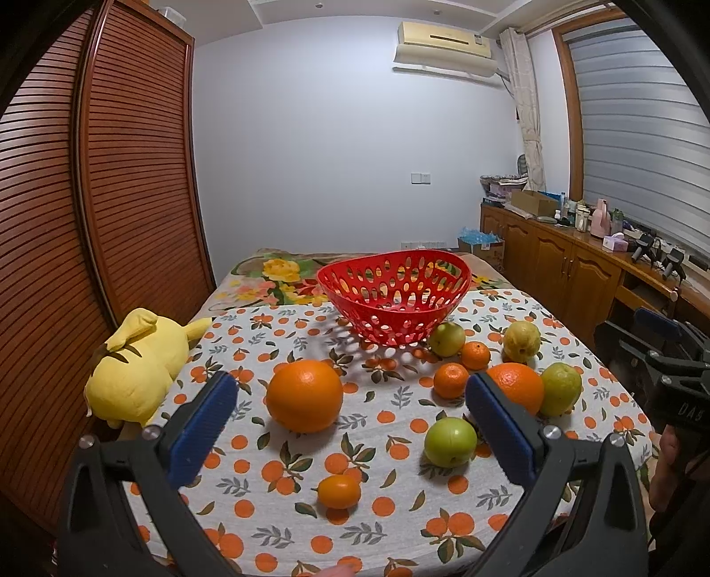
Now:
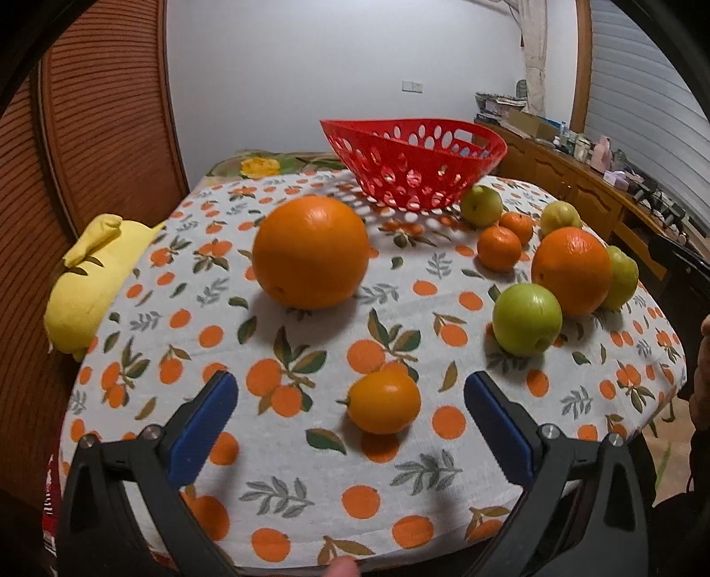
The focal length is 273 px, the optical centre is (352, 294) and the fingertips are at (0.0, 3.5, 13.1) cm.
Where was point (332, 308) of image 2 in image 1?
[318, 432]
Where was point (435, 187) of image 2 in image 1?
[405, 332]
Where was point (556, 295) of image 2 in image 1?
[474, 426]
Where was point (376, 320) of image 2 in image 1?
[347, 440]
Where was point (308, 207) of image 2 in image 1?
[302, 370]
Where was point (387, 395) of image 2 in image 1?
[339, 488]
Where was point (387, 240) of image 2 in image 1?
[366, 376]
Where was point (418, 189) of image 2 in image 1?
[392, 334]
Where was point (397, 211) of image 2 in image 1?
[380, 347]
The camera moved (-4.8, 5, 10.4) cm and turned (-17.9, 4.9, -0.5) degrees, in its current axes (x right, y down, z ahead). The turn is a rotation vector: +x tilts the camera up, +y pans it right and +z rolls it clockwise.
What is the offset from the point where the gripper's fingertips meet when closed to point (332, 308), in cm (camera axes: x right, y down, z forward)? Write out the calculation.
Match in image 1: (318, 432)
Lens distortion: too large to triangulate
Estimated depth: about 20.3 cm
Right of the camera = (x - centre x) * depth / focal length = (332 - 352) * 20.3 / 273 = -1.5 cm
Down from the camera = (y - centre y) * depth / focal length = (308 - 294) * 20.3 / 273 = 1.0 cm
From the fingertips = (right, down, depth) - fingertips = (-1.5, 1.0, 20.3) - (0.0, 3.5, 13.1) = (-1.5, -2.5, 7.2) cm
Would closing now pinch that exact spot? no
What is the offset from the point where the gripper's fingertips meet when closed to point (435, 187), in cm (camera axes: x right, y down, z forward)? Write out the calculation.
Match in image 1: (405, 332)
Lens distortion: too large to triangulate
Estimated depth: about 26.6 cm
Right of the camera: about 8.9 cm
Down from the camera: about -11.4 cm
From the fingertips = (right, down, depth) - fingertips = (8.9, -11.4, 26.6) - (0.0, 3.5, 13.1) = (8.9, -14.9, 13.5) cm
Would closing now pinch that exact spot? no
